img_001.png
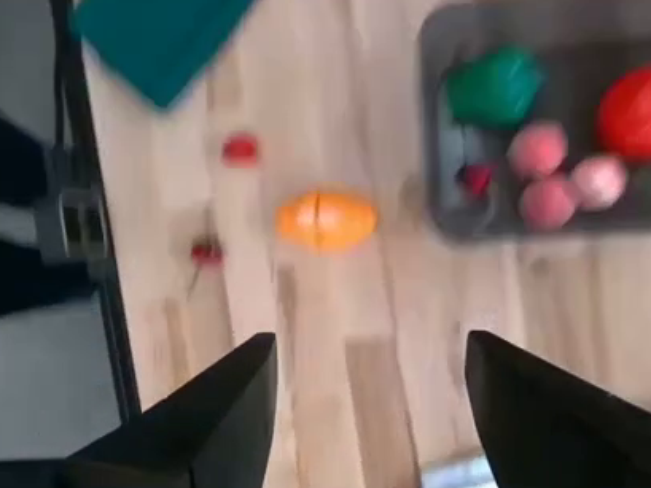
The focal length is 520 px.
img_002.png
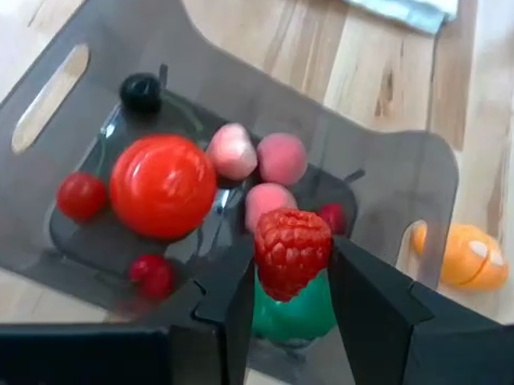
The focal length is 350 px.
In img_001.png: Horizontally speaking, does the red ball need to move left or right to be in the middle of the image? Left.
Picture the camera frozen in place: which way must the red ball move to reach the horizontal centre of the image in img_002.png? Right.
